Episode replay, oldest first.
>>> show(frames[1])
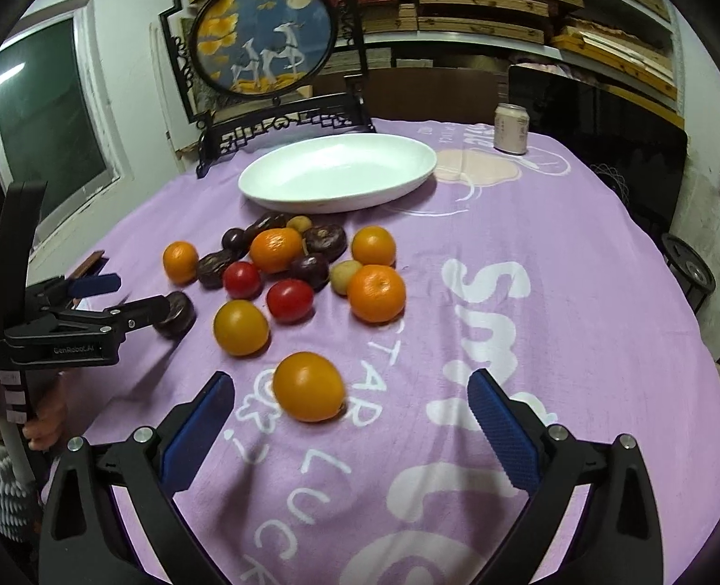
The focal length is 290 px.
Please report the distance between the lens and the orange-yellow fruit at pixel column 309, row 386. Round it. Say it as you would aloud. five inches
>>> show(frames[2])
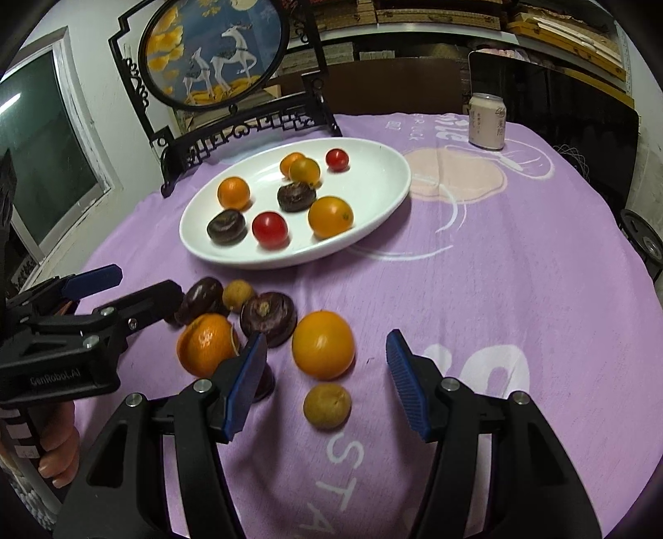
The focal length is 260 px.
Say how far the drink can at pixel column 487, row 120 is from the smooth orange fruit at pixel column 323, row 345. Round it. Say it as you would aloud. sixteen inches
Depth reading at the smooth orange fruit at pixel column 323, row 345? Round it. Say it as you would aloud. five inches
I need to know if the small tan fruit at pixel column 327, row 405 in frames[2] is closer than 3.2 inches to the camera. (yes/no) no
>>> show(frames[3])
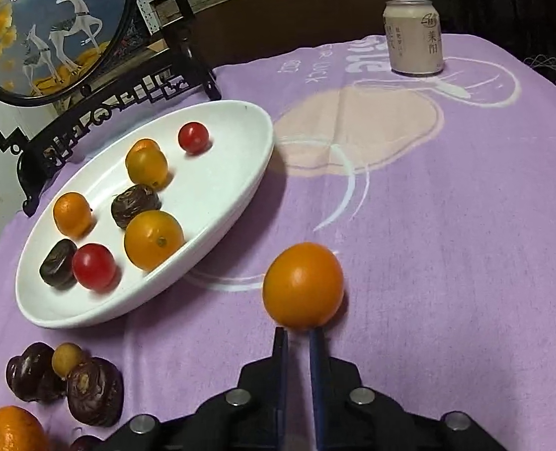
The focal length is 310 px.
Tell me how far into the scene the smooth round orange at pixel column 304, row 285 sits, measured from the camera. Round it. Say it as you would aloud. five inches
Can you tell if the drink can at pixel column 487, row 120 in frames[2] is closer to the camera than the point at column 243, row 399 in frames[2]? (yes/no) no
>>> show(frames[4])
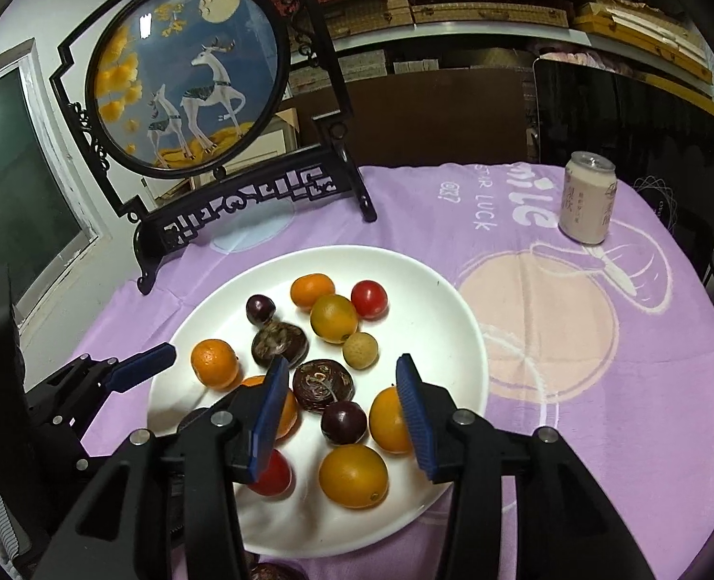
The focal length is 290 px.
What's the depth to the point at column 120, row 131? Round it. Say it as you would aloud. eleven inches
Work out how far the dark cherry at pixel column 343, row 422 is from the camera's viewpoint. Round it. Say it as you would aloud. six inches
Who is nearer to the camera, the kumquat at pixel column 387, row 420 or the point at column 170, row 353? the kumquat at pixel column 387, row 420
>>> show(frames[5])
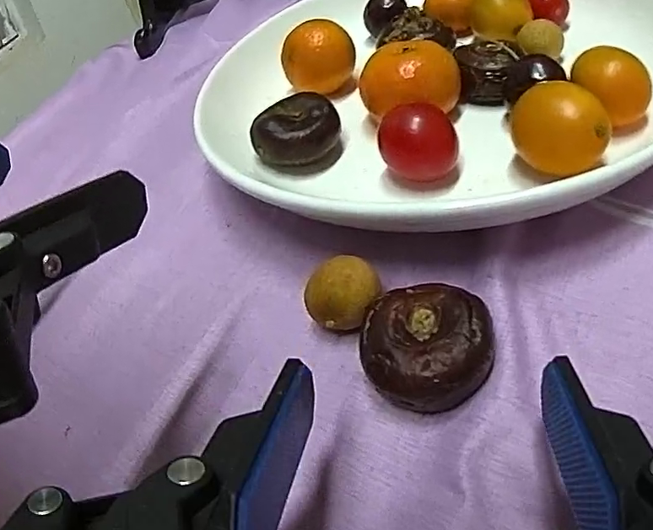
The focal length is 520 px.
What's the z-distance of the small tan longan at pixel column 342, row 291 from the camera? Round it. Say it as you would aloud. six inches
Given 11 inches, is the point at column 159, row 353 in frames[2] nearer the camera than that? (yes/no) yes
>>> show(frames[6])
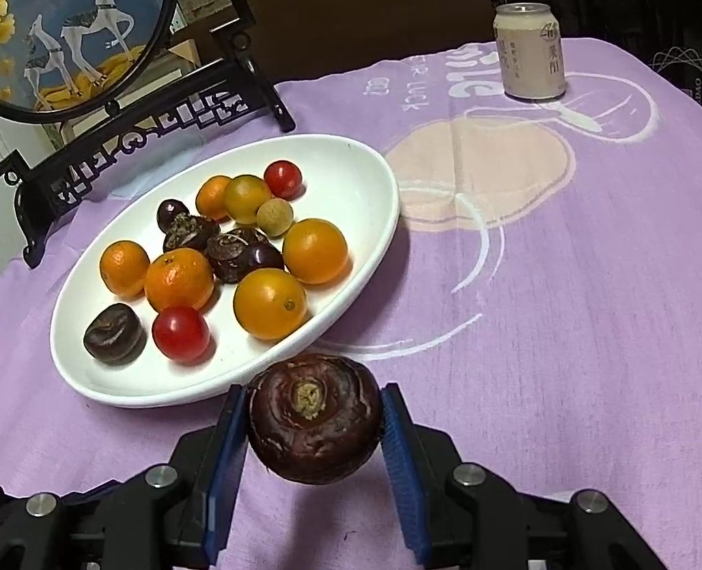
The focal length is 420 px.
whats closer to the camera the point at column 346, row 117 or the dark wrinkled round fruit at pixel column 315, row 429 the dark wrinkled round fruit at pixel column 315, row 429
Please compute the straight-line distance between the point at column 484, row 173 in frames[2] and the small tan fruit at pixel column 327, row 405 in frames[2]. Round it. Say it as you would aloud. twelve inches
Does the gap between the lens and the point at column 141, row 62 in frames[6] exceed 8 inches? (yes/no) yes
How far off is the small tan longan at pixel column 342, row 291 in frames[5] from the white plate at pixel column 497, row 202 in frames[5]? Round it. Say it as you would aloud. two inches
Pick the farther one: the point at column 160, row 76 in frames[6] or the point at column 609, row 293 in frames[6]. the point at column 160, row 76 in frames[6]
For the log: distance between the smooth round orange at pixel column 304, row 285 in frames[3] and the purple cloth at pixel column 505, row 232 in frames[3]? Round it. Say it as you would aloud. four inches
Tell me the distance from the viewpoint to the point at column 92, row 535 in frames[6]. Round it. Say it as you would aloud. two inches
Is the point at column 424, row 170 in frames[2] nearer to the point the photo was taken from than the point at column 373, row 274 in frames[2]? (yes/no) no
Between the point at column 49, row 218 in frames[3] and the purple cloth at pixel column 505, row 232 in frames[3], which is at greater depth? the point at column 49, row 218 in frames[3]
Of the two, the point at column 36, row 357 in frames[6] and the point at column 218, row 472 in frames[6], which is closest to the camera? the point at column 218, row 472 in frames[6]
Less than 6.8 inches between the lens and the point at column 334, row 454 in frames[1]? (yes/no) yes
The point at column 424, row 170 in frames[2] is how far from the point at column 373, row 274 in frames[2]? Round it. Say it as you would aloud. seven inches
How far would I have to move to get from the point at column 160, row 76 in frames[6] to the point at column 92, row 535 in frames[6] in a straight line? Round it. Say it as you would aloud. fifty-one inches
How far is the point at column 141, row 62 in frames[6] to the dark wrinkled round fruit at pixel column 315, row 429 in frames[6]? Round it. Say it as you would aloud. nineteen inches
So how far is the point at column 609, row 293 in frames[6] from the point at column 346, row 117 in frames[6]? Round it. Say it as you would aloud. thirteen inches
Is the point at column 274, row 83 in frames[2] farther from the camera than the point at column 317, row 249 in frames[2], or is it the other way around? the point at column 274, row 83 in frames[2]
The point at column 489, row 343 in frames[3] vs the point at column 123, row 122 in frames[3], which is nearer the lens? the point at column 489, row 343 in frames[3]
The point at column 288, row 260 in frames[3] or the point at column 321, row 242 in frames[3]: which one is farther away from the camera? the point at column 321, row 242 in frames[3]
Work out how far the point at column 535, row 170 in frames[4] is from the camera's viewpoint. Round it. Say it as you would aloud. fifteen inches
